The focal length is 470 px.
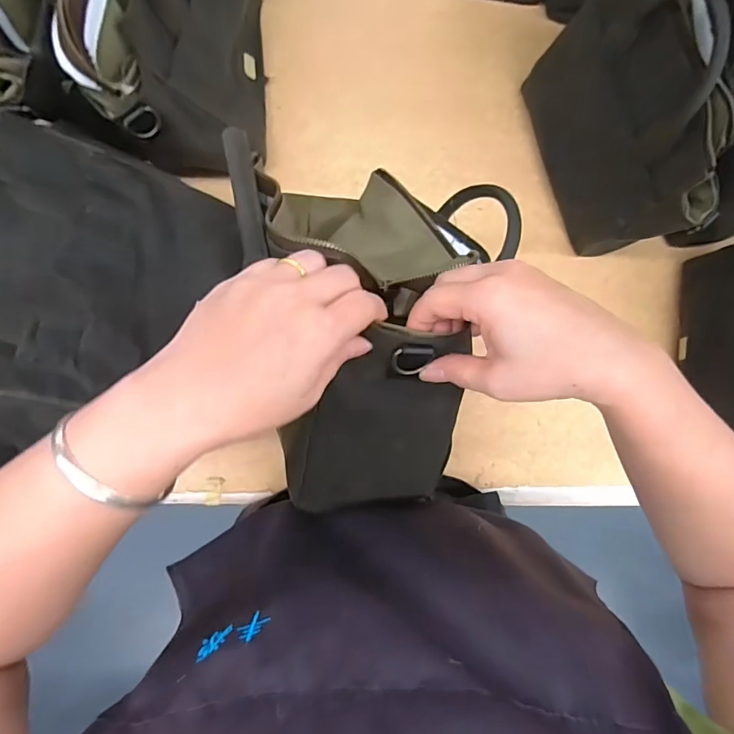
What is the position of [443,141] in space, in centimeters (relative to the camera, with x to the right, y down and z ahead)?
(10.3, -28.7, 60.7)

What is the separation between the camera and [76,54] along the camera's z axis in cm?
37.0

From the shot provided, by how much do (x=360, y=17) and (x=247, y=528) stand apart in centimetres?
63.8

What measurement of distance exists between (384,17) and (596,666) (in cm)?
73.5

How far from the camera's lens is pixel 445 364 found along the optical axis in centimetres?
29.0

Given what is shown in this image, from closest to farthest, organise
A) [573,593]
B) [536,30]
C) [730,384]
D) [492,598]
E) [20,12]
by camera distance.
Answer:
[492,598]
[573,593]
[20,12]
[730,384]
[536,30]

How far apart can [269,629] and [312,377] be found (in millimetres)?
124

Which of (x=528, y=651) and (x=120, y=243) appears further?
(x=120, y=243)

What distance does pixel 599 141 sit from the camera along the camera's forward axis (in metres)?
0.504

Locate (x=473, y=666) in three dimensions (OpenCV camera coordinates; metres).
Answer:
(0.047, 0.130, 0.193)

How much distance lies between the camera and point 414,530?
1.013 ft

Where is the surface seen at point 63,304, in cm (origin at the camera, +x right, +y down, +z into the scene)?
(-24.9, -5.0, 41.9)

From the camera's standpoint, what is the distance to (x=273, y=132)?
0.594m

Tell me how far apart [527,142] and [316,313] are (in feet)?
1.641

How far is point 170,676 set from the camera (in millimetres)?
225

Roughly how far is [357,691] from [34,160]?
0.461 meters

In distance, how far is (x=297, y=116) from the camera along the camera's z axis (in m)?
0.601

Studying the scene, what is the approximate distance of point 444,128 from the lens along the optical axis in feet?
2.004

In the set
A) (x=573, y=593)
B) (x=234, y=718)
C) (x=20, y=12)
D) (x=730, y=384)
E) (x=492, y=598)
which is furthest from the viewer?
(x=730, y=384)

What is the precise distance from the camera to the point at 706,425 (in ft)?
0.758

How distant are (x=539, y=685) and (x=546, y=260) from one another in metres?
0.512

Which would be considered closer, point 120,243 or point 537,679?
point 537,679

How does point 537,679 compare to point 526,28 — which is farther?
point 526,28
